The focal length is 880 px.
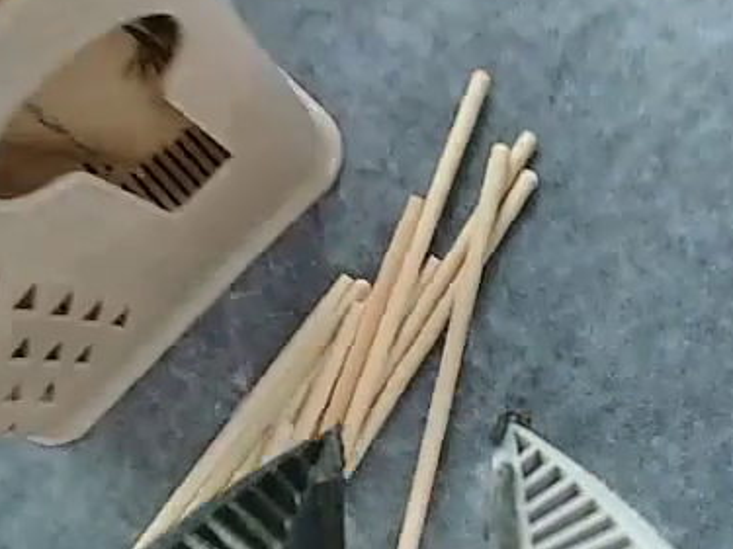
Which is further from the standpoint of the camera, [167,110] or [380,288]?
[380,288]

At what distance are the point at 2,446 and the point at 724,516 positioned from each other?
0.23 metres

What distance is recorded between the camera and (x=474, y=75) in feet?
0.90

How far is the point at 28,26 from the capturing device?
0.15 metres

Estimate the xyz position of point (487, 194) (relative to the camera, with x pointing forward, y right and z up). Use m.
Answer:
(0.263, 0.036, 0.024)

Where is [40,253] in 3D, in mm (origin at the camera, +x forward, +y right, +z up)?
(200, -73, 5)

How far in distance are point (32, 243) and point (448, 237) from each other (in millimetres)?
123

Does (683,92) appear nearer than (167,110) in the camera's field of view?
No

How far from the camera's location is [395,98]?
0.926 ft

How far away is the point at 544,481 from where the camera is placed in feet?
0.38

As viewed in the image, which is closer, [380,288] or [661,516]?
[661,516]

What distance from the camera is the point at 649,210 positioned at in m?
0.26

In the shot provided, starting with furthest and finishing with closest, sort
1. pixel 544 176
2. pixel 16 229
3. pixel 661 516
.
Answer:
pixel 544 176
pixel 661 516
pixel 16 229

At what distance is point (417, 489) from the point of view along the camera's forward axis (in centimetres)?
25.6

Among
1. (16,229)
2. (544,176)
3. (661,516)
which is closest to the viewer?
(16,229)

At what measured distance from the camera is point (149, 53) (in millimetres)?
184

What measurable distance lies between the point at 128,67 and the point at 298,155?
0.08m

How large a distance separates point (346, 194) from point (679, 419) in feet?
0.39

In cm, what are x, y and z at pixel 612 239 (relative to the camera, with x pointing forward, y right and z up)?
(25.7, 7.2, 1.0)

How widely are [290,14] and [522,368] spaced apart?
140mm

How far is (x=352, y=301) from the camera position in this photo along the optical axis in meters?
0.27

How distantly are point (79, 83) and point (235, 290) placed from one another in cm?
11.5

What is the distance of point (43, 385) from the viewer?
24.8cm
